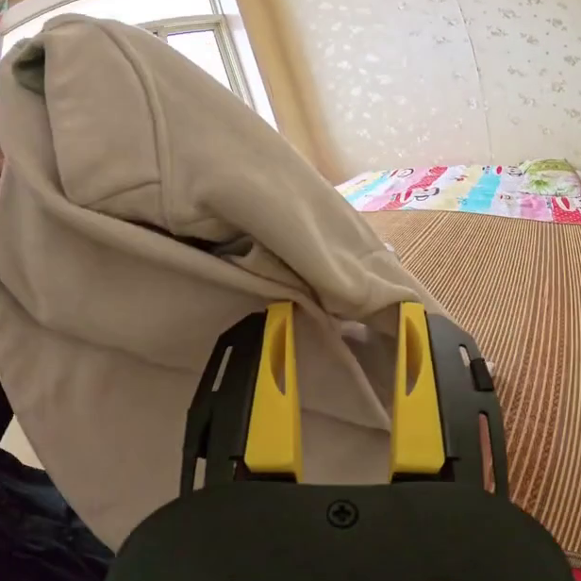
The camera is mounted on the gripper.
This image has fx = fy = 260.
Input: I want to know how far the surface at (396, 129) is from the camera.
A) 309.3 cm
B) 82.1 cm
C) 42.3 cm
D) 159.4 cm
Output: D)
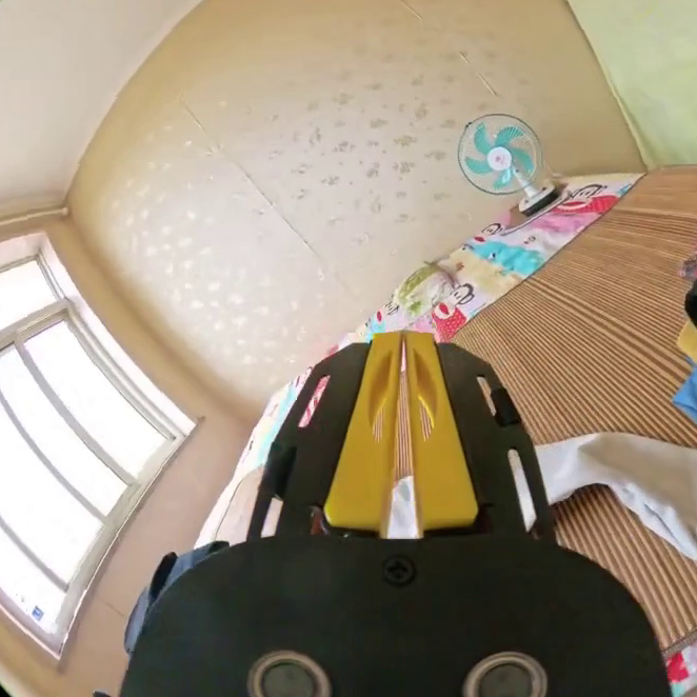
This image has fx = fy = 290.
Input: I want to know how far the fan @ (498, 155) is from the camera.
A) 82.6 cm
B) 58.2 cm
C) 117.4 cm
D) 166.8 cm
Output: C)
